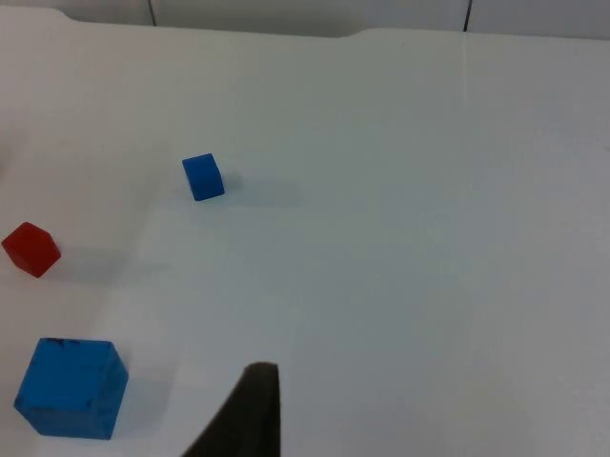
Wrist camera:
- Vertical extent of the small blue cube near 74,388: 4.6 cm.
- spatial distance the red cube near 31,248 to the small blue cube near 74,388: 15.2 cm.
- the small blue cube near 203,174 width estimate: 3.0 cm.
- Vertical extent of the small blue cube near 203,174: 3.1 cm.
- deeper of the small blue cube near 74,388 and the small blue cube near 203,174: The small blue cube near 203,174.
